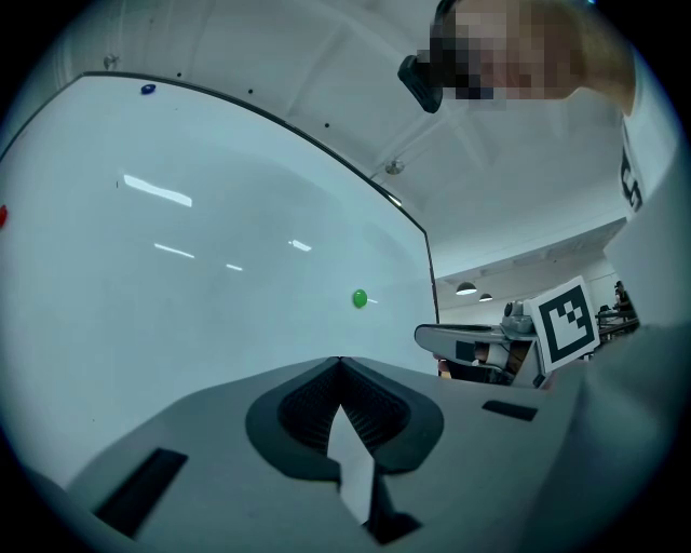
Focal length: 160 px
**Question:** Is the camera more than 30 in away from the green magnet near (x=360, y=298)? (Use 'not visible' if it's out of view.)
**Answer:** No.

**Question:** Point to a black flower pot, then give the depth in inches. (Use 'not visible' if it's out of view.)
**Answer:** not visible

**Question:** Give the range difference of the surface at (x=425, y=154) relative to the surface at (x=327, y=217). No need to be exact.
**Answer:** 62 in.

